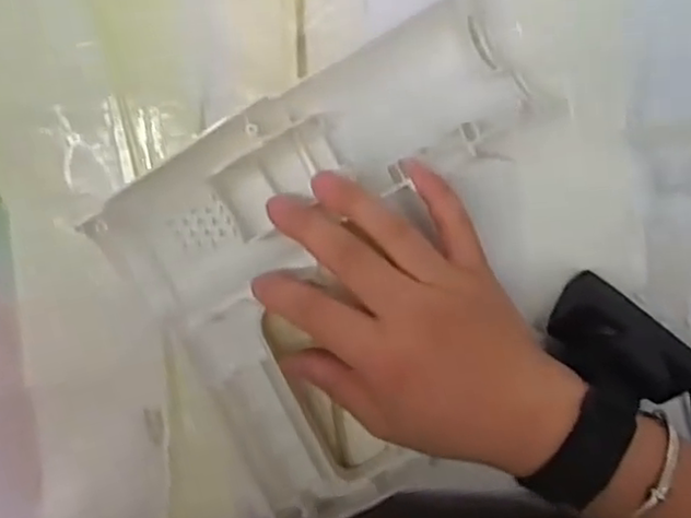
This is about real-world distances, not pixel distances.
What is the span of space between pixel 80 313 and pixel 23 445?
0.244ft

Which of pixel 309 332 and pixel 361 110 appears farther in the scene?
pixel 361 110

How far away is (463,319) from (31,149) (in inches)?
8.41

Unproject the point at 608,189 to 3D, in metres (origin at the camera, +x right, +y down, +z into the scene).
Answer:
(0.124, -0.033, 0.350)

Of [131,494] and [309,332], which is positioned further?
[131,494]

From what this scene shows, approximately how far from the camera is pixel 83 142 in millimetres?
361

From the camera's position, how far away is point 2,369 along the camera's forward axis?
37.8 centimetres

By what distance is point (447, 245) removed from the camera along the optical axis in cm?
32.6

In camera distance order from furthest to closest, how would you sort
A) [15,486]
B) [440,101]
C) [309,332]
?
[15,486]
[440,101]
[309,332]

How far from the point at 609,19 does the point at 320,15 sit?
130mm

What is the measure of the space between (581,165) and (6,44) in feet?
0.875

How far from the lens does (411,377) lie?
0.295 m

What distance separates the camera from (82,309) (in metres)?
0.369

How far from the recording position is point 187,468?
0.373 metres

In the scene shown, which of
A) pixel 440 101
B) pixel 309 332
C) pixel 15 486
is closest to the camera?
pixel 309 332

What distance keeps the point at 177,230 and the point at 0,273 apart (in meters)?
0.087

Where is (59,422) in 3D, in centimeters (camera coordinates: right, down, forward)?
(-13.8, 8.0, 37.6)

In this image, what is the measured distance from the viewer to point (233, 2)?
0.350 m

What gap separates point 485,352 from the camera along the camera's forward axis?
0.299 meters

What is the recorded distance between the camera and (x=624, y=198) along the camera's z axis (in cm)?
34.9

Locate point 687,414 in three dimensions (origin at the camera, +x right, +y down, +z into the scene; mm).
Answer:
(167, 76, 355)

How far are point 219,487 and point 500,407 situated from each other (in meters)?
0.156
